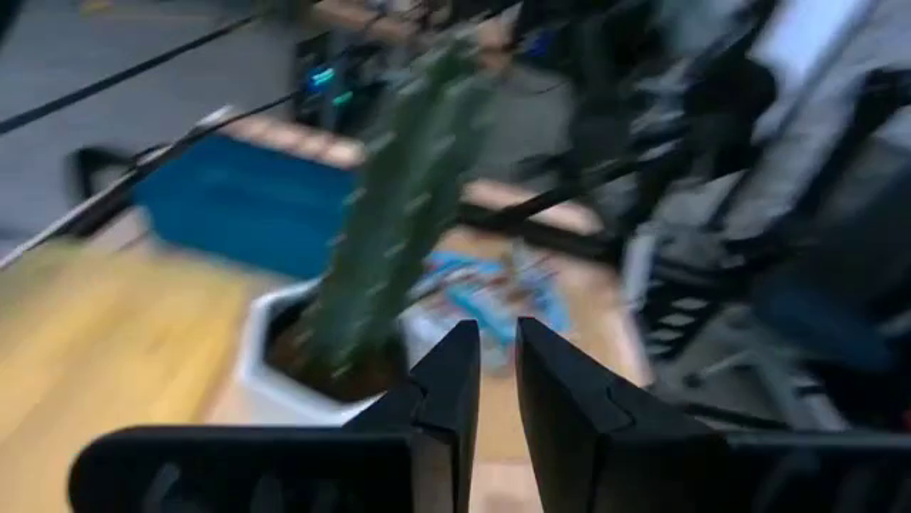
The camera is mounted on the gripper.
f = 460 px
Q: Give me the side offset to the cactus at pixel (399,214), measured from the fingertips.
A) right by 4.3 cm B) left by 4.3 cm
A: B
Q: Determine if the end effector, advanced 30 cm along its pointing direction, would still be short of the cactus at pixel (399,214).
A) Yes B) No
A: B
